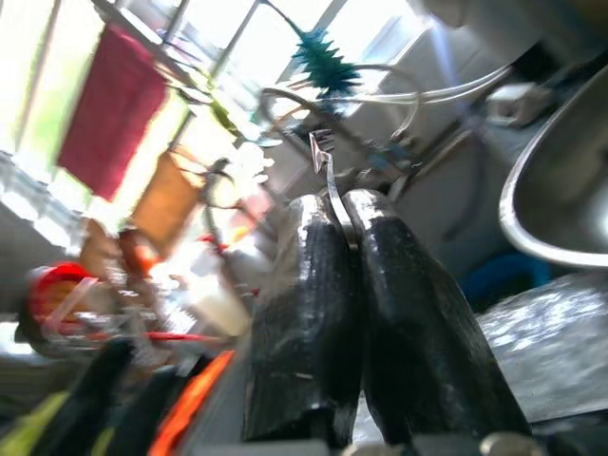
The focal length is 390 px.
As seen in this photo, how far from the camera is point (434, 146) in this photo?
1.733ft

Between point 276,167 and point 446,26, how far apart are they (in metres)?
0.348

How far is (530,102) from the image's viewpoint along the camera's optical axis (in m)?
0.360

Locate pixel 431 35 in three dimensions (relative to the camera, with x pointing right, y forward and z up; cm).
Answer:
(18.3, 53.2, 26.1)

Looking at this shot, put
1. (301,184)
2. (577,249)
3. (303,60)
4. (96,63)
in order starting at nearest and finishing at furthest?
(577,249), (303,60), (301,184), (96,63)

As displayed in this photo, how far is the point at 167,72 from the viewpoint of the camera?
73.2 cm

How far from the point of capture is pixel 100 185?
908 millimetres

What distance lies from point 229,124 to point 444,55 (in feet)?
1.213

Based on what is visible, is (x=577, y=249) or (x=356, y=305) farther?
(x=577, y=249)

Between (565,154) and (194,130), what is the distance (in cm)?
67.3

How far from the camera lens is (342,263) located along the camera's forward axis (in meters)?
0.066

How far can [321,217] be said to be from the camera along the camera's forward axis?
0.077 meters

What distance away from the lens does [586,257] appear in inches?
5.48

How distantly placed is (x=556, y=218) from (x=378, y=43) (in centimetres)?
50.1

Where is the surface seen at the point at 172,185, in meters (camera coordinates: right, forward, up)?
(-0.276, 0.817, 0.077)

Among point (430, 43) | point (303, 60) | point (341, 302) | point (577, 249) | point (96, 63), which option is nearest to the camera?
point (341, 302)

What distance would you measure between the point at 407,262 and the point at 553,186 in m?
0.196

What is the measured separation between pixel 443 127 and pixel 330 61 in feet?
0.607

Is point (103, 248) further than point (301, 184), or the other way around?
point (103, 248)

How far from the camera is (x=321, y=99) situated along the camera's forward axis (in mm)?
460

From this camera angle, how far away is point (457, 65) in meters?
0.526

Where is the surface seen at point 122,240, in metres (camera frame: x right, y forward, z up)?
(-0.395, 0.839, -0.043)

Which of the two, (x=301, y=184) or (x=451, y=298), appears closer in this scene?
(x=451, y=298)
